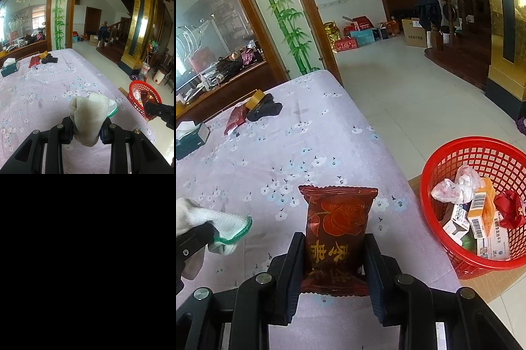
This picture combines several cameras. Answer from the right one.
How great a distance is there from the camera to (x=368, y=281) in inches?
3.75

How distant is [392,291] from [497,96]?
211.1cm

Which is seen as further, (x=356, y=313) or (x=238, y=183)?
(x=238, y=183)

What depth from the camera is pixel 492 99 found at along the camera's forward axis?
1597mm

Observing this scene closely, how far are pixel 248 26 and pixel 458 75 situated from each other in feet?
7.23

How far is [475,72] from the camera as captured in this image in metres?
1.83

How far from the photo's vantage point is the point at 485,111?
152.7 centimetres

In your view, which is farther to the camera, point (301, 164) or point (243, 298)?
point (301, 164)

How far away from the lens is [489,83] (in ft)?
5.02

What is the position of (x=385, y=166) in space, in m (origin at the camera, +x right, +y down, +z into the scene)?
(0.055, -0.013, 0.329)

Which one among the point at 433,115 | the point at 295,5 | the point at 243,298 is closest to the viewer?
the point at 243,298

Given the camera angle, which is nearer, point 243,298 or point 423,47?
point 243,298

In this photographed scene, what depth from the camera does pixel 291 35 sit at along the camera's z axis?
877 millimetres

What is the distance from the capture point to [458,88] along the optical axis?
1.85 meters

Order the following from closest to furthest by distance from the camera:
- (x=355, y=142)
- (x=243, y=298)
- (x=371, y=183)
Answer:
(x=243, y=298)
(x=371, y=183)
(x=355, y=142)

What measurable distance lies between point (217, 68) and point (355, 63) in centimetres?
242.7

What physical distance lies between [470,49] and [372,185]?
274.3 centimetres

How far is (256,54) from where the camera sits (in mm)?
802

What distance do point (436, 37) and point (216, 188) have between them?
317.1cm

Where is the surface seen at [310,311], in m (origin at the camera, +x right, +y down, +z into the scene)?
(-0.045, 0.160, 0.206)

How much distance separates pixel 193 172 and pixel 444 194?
63.1 centimetres

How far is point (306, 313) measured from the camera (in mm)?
205

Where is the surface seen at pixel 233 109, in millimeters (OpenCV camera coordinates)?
(-448, -260, 694)
